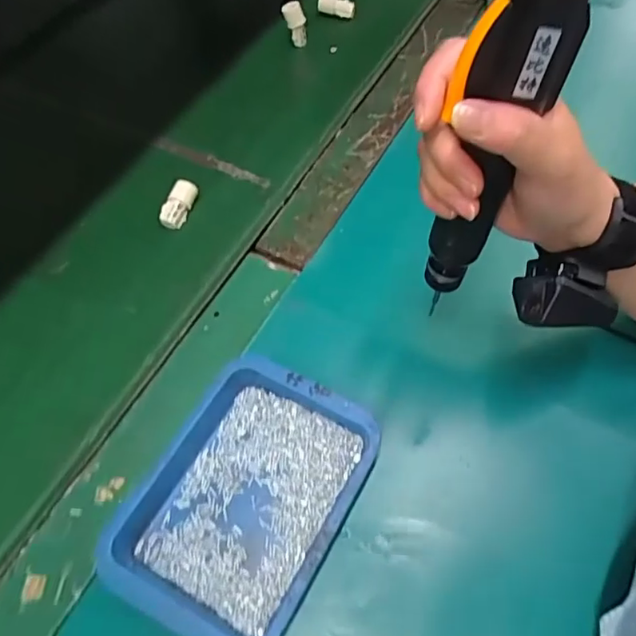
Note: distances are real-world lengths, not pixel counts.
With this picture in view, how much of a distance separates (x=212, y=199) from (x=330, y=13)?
289 mm

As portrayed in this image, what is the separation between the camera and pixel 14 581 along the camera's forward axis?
36.8cm

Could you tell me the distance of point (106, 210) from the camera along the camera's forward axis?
0.512m

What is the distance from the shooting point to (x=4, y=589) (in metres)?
0.365

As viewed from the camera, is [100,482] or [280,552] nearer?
[280,552]

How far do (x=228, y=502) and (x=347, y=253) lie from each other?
0.664 ft

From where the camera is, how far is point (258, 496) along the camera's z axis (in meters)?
0.371

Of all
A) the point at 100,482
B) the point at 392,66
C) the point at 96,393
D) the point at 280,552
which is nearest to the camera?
the point at 280,552

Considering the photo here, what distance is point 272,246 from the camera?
0.468m

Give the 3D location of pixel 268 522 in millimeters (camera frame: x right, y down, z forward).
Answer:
(-27, 128, 362)

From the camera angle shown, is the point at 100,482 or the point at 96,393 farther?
the point at 96,393

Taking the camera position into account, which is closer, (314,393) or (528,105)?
(528,105)

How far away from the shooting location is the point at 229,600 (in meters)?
0.344

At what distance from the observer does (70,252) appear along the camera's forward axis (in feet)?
1.626

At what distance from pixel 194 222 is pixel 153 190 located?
46mm

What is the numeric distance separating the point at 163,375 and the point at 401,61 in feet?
1.274

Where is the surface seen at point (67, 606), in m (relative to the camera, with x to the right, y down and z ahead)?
(-0.142, 0.168, 0.357)

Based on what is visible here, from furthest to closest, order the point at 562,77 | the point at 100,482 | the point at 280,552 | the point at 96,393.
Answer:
the point at 96,393
the point at 100,482
the point at 280,552
the point at 562,77

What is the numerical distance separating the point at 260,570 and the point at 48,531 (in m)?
0.140

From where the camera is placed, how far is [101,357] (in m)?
0.471

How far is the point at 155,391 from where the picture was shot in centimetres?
42.0

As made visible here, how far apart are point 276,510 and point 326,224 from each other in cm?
23.5

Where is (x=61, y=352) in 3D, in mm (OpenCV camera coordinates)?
(-193, 25, 465)
